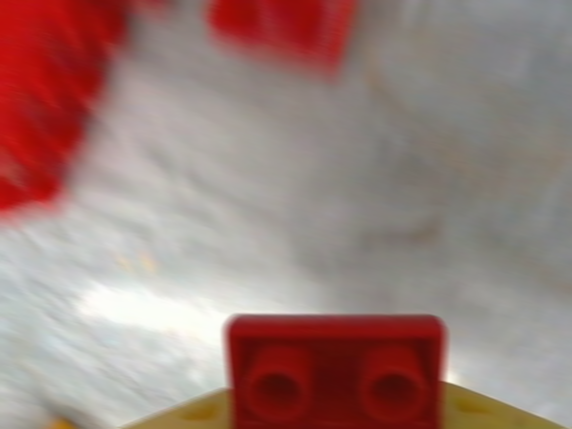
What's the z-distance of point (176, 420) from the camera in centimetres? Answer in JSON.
{"value_cm": 7.8}

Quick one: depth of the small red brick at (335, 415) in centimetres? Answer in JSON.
{"value_cm": 7.0}

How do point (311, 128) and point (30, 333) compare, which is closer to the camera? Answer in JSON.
{"value": "point (311, 128)"}

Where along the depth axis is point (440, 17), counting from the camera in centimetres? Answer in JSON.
{"value_cm": 12.8}

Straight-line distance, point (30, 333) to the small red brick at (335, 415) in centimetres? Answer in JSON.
{"value_cm": 13.0}

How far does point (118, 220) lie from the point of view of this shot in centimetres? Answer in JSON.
{"value_cm": 15.3}

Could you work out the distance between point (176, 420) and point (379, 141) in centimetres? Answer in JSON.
{"value_cm": 8.9}

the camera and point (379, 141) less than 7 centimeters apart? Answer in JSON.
{"value": false}

